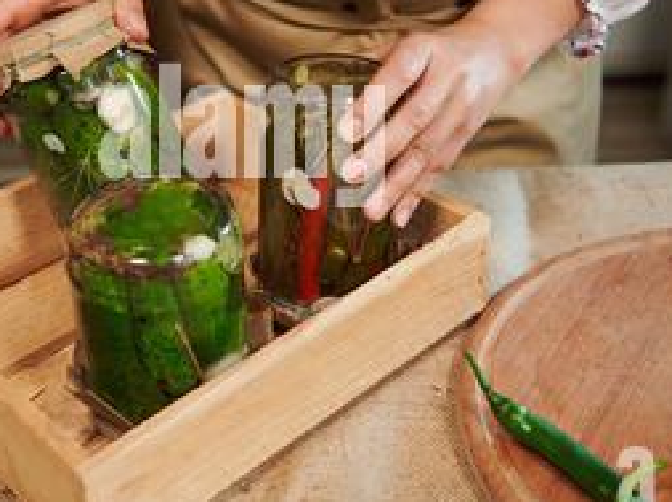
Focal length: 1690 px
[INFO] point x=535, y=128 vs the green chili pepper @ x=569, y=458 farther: Point x=535, y=128
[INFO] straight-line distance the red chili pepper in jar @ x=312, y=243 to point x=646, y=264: 20.8 cm
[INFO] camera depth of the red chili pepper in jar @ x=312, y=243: 101.9 cm
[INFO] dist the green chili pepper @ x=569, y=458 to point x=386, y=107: 22.9 cm
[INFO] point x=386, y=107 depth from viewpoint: 99.4 cm
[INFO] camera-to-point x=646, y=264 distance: 103.7 cm
